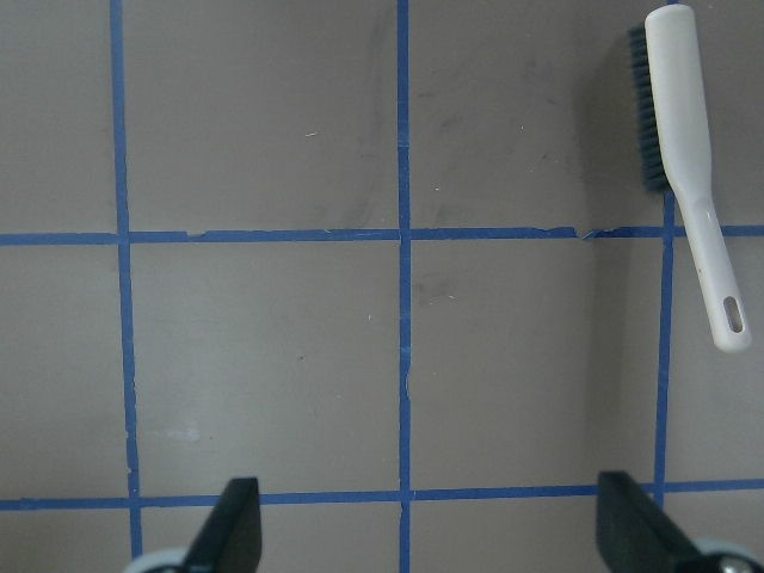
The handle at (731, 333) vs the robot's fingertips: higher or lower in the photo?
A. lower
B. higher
B
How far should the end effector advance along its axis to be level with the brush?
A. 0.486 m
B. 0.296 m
B
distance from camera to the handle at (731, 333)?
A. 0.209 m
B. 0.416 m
B
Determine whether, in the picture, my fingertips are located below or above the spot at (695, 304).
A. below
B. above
A
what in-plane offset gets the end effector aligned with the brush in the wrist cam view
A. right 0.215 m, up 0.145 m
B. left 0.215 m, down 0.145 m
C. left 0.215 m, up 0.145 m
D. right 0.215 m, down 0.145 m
A
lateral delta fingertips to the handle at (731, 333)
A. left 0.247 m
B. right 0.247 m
B
